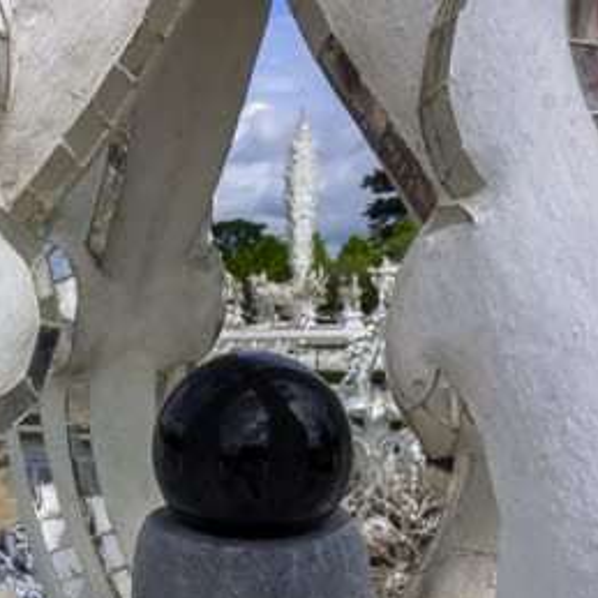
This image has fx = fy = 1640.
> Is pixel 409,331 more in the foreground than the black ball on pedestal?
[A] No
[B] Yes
[B]
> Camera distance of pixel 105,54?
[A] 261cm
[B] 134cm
[B]
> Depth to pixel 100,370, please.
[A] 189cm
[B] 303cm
[A]
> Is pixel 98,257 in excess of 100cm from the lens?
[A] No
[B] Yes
[B]
